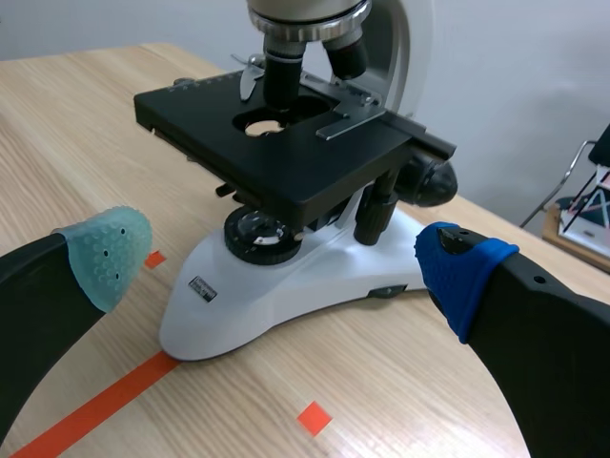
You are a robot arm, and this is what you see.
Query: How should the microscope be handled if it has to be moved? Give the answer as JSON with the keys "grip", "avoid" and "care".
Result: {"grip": "hold the arm firmly and support the base from below", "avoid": "lifting by the stage, the lenses or the focus knobs", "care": "keep it upright and set it down gently"}
Query: Farther one, the point at (323, 390) or the point at (37, 304)?
Result: point at (323, 390)
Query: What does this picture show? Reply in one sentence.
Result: A white and black microscope stands on a light wood-grain tabletop marked with orange-red tape, with two dark gripper fingers, one with a translucent teal tip and one with a blue tip, reaching in from the sides.
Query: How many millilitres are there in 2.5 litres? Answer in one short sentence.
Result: There are 2,500 millilitres in 2.5 litres.
